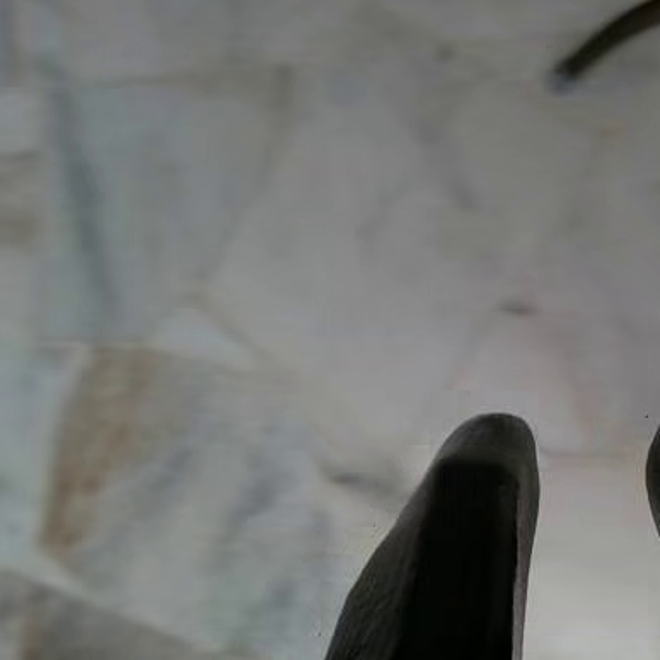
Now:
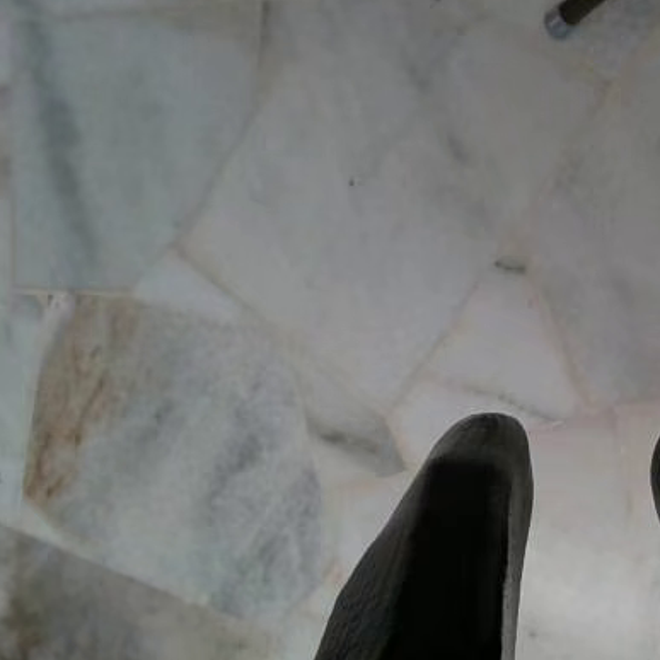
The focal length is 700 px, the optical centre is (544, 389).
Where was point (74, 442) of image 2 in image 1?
[92, 491]
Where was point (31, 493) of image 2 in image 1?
[48, 543]
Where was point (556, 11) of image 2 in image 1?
[561, 66]
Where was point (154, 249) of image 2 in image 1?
[171, 301]
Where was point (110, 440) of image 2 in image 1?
[125, 488]
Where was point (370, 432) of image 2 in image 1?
[383, 473]
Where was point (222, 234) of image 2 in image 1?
[238, 284]
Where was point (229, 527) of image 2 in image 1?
[243, 572]
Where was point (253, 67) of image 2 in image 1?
[268, 126]
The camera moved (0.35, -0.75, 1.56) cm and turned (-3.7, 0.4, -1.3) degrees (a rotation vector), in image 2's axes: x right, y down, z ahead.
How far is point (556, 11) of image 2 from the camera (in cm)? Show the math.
Same point in image 1: (561, 66)
Lens distortion: small
Corrected for the turn = (561, 66) rotated by (3.7, -0.4, 1.3) degrees = (565, 10)
Shift in x = 565 − 556 = 9 px, too small to triangulate
Depth by eye ≈ 63.5 cm
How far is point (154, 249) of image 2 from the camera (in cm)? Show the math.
Same point in image 1: (171, 301)
Lens distortion: small
Corrected for the turn = (171, 301) rotated by (3.7, -0.4, 1.3) degrees = (163, 246)
Shift in x = 163 − 154 = 9 px, too small to triangulate
Depth by eye ≈ 79.1 cm
